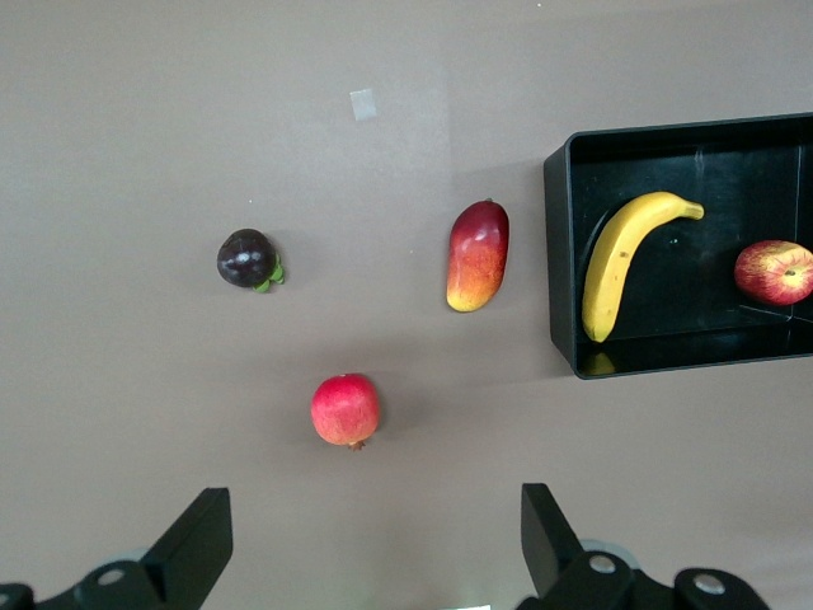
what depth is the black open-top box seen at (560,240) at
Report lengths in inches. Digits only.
20.0
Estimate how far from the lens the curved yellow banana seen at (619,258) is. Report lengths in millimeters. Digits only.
536
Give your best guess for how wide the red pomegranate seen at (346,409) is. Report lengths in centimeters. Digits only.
7.6
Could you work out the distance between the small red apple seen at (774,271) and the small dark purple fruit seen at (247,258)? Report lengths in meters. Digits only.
0.557
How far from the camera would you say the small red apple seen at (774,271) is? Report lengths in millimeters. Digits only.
523
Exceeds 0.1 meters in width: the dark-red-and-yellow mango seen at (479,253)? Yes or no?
No
